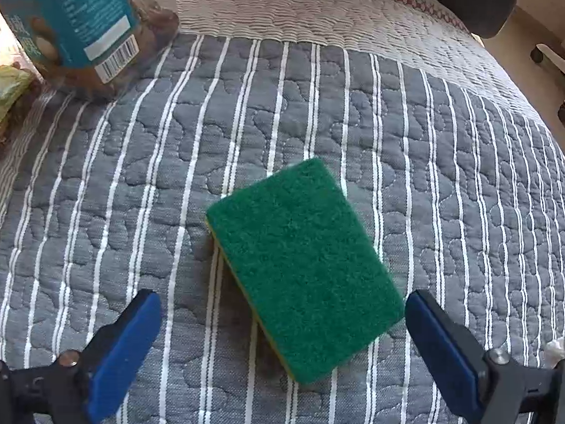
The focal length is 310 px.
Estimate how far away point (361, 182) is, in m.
0.17
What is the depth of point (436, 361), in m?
0.08
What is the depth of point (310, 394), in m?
0.13
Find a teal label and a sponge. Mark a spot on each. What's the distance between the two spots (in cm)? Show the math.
Teal label: pixel (64, 4), depth ≈ 9.1 cm
Sponge: pixel (299, 253), depth ≈ 12.6 cm
Gap in the image plane ≈ 15.8 cm
Depth gap = 12.6 − 9.1 = 3.5 cm
Total distance = √(gap in the image plane² + depth gap²) = √(15.8² + 3.5²) = 16.2 cm
